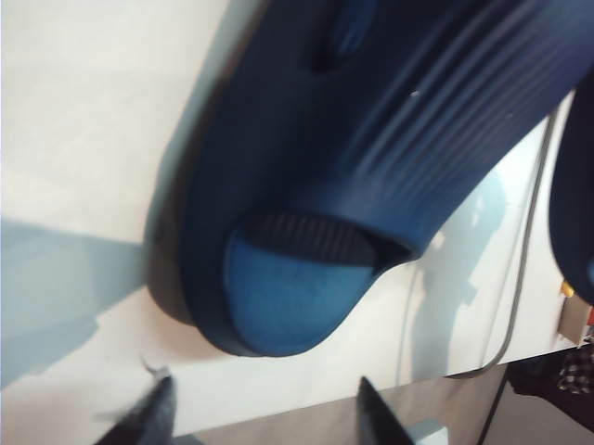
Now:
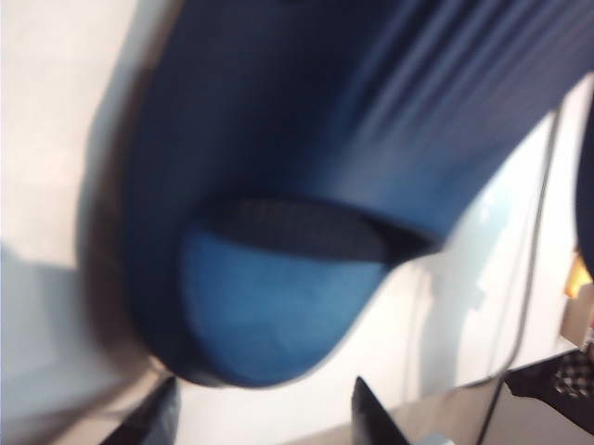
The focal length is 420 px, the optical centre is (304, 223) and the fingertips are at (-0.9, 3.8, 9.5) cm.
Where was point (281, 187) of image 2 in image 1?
[298, 205]
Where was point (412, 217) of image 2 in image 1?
[395, 231]
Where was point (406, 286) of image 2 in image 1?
[400, 280]
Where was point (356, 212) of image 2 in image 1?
[351, 226]
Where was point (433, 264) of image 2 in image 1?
[426, 263]
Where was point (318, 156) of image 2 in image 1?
[326, 183]
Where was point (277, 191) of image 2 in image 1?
[294, 208]
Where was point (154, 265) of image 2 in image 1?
[207, 257]
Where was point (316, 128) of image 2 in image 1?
[325, 164]
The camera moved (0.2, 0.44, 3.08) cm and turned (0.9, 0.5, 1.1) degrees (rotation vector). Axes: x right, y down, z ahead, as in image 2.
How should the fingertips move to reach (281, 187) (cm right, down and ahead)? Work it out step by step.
Match in image 1: (298, 205)
Lens distortion: small
Corrected for the turn = (298, 205) rotated by (-0.9, -0.5, -1.1) degrees = (294, 212)
Disparity in y = 212 − 187 = 25 px
Pixels from centre = 212 − 223 = -11 px
Depth = (focal length × move down − pixels from centre × move ahead) ÷ disparity = (420 × 0.44 − (-11) × 3.08) ÷ 25 = (184.8 − (-33.88)) ÷ 25 = 218.68 ÷ 25 = 8.7 cm
Right of the camera = (x − centre x) × depth ÷ focal length = (281 − 304) × 8.7 ÷ 420 = -0.5 cm
Down from the camera = (y − centre y) × depth ÷ focal length = (187 − 223) × 8.7 ÷ 420 = -0.7 cm
From the fingertips = (right, down, depth) − fingertips = (-0.5, -0.7, 8.7) − (-0.9, 3.8, 9.5) = (0.4, -4.5, -0.8) cm
Between the fingers? no
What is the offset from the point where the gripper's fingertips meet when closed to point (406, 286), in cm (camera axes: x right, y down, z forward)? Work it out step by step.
Match in image 1: (400, 280)
Lens distortion: small
Corrected for the turn = (400, 280) rotated by (-0.9, -0.5, -1.1) degrees = (397, 285)
Disparity in x = 397 − 406 = -9 px, too small to triangulate
Depth ≈ 23.9 cm
Right of the camera = (x − centre x) × depth ÷ focal length = (406 − 304) × 23.9 ÷ 420 = 5.8 cm
Down from the camera = (y − centre y) × depth ÷ focal length = (286 − 223) × 23.9 ÷ 420 = 3.6 cm
From the fingertips = (right, down, depth) − fingertips = (5.8, 3.6, 23.9) − (-0.9, 3.8, 9.5) = (6.7, -0.2, 14.4) cm
Between the fingers? no
